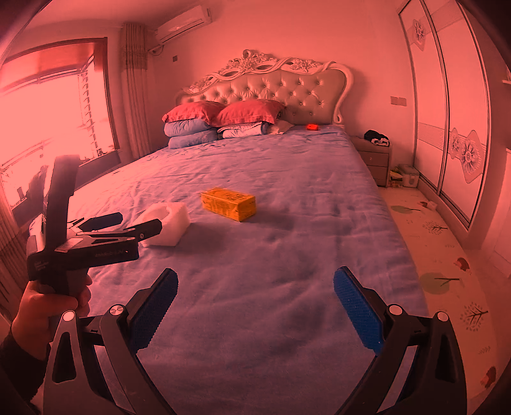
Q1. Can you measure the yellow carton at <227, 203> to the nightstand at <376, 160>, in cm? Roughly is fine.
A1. 169 cm or so.

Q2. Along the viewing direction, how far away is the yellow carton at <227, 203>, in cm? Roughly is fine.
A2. That's 37 cm.

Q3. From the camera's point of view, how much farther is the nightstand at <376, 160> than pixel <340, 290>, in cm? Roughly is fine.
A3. Approximately 140 cm.

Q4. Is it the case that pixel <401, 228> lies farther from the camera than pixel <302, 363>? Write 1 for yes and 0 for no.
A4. 1

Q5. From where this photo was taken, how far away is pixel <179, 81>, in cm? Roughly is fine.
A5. I'd say 203 cm.

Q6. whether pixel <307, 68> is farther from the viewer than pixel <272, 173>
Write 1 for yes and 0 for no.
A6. 1

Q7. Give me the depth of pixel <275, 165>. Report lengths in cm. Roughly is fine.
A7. Somewhere near 69 cm.

